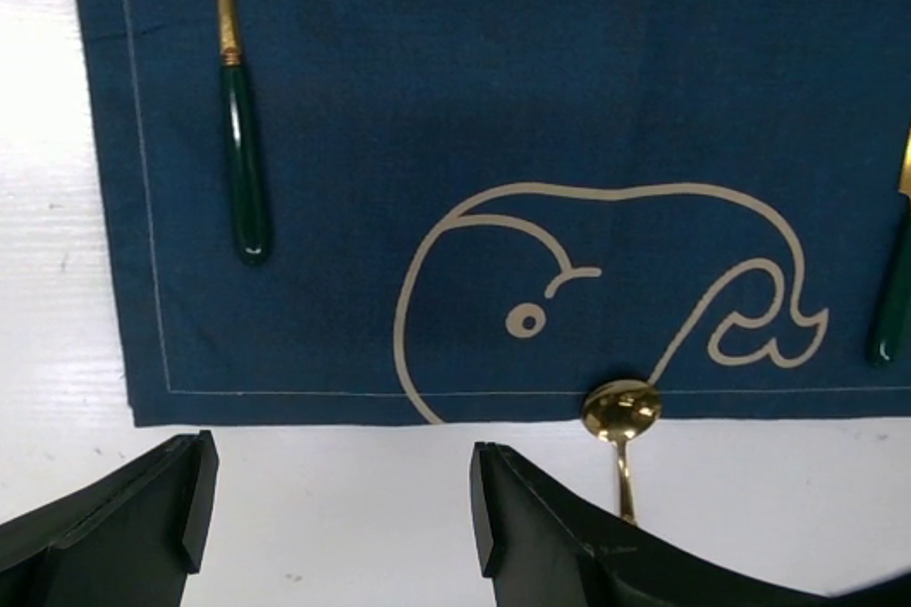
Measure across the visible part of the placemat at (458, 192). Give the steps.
Real size ~ 37.2 cm
Endpoints: (103, 192), (896, 192)
Apparent size = 896 - 103 = 793 px
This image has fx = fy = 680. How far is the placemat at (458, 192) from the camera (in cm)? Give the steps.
Distance = focal length * real size / apparent size = 680 * 37.2 / 793 = 31.9 cm
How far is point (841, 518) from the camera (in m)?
0.41
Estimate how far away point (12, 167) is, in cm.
28.4
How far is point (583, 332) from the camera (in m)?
0.34
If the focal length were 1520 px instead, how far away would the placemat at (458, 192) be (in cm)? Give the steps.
Distance = focal length * real size / apparent size = 1520 * 37.2 / 793 = 71.3 cm
